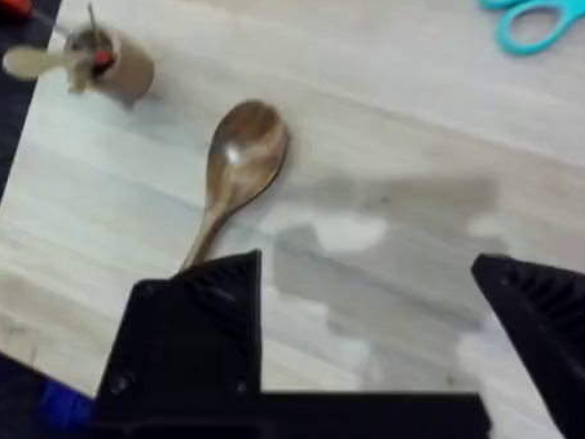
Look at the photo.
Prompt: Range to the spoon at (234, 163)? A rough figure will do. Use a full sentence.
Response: In camera coordinates, the spoon at (234, 163) has a depth of 42 cm.

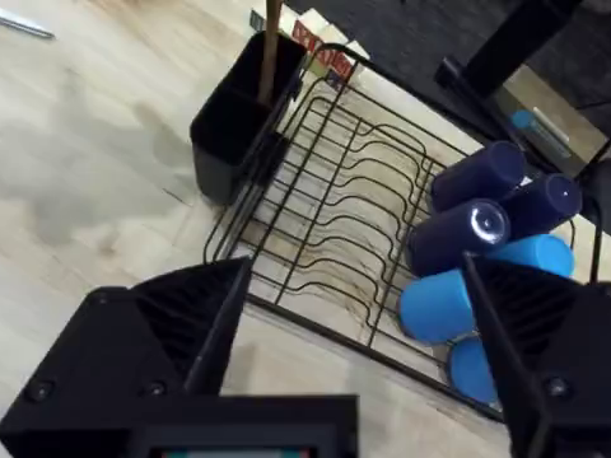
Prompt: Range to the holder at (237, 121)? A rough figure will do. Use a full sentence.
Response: In camera coordinates, the holder at (237, 121) has a depth of 48 cm.

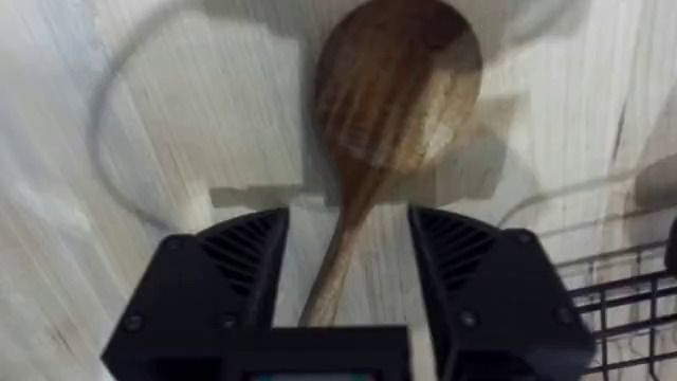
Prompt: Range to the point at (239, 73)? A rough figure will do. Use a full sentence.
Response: In camera coordinates, the point at (239, 73) has a depth of 17 cm.

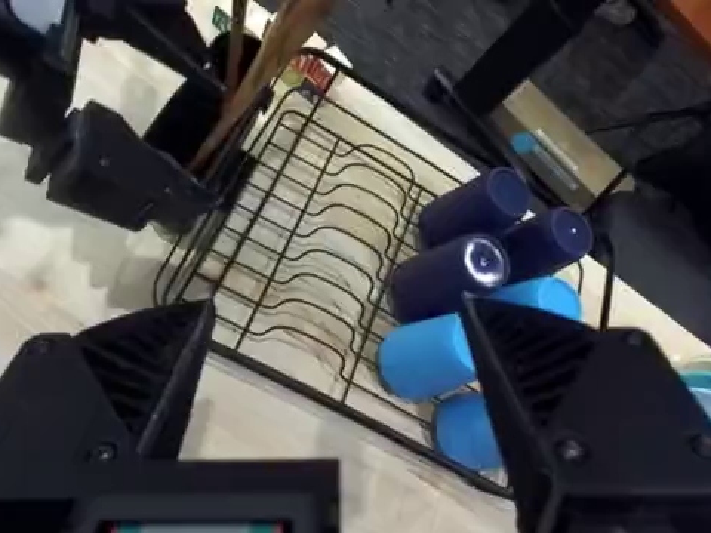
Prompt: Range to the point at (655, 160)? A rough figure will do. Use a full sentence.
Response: In camera coordinates, the point at (655, 160) has a depth of 137 cm.

